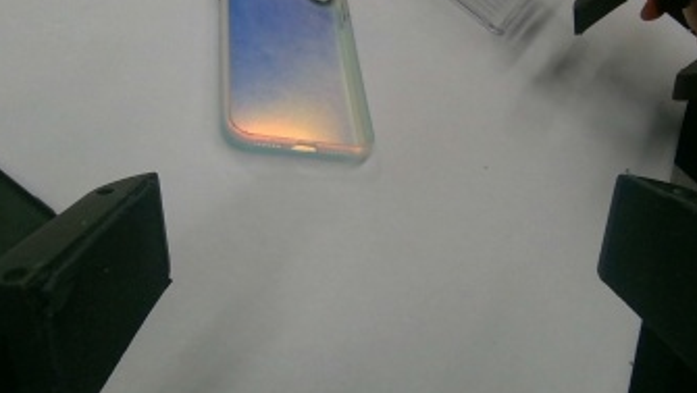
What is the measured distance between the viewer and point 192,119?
200 mm

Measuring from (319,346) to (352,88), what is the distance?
0.451 feet

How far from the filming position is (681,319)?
77 millimetres

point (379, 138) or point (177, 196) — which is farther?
point (379, 138)

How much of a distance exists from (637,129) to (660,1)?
90 mm

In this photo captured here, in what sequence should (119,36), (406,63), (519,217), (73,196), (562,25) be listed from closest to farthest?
(73,196)
(119,36)
(519,217)
(406,63)
(562,25)

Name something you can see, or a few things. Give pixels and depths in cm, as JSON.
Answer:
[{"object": "iridescent case", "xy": [294, 48], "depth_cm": 24.5}]

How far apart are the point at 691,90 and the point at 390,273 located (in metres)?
0.19

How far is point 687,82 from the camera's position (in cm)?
23.8

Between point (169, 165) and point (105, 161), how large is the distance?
0.080ft

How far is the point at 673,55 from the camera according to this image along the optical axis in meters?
0.42

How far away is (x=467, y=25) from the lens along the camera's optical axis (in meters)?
0.32

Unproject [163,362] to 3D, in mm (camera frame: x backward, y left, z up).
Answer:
(-152, 63, -56)

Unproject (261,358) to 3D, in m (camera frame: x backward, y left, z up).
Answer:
(-0.165, 0.032, -0.059)

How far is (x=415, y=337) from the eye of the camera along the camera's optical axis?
19.2cm

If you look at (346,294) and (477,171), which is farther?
(477,171)

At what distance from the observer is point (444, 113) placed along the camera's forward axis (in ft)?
0.87

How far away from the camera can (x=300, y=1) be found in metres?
0.27
